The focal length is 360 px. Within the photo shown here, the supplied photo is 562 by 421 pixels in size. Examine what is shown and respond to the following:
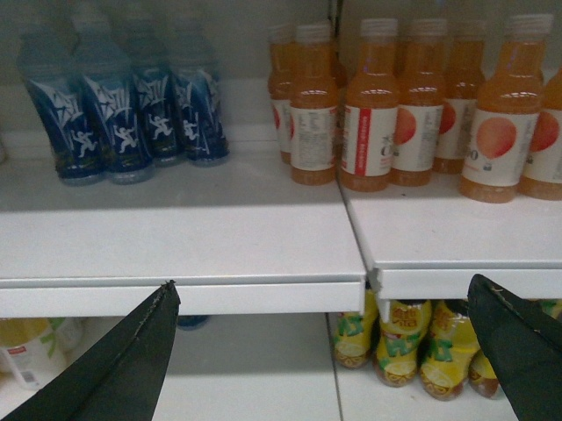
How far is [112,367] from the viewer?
6.9cm

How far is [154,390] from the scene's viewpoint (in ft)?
0.282

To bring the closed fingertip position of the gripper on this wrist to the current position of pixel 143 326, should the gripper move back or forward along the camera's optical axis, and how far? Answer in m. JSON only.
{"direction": "back", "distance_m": 0.021}

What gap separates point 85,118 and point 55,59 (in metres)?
0.077

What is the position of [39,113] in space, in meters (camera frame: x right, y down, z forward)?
(-0.327, -0.140, 0.463)

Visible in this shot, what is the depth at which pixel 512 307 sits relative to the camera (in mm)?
84

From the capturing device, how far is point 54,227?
0.413 meters

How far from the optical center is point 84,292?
32.8 centimetres

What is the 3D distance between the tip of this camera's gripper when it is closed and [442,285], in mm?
269

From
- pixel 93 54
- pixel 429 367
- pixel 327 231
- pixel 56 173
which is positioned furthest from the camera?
pixel 56 173

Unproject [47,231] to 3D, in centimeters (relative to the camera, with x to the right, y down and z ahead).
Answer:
(-27.5, 1.4, 40.3)

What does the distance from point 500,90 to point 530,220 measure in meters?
0.144

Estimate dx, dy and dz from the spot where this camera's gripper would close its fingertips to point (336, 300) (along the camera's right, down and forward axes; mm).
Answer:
(36, 53, 229)

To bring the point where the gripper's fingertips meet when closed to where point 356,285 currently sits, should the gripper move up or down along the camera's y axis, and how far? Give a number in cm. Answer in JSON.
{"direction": "down", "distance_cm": 3.8}

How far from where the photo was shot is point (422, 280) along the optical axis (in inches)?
12.88

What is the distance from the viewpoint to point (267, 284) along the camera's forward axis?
1.069 feet

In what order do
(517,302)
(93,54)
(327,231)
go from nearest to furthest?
1. (517,302)
2. (327,231)
3. (93,54)

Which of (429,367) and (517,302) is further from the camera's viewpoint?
(429,367)

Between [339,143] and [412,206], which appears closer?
[412,206]

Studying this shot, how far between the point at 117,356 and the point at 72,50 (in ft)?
1.666

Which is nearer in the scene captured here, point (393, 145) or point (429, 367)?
point (393, 145)

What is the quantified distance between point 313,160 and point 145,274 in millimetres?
255

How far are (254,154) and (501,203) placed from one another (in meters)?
0.372

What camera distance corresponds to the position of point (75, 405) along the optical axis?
2.37 inches

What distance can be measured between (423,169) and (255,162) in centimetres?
25.6

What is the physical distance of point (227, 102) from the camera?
1.880 feet

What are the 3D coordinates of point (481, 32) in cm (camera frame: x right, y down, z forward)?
(24.6, -24.0, 44.8)
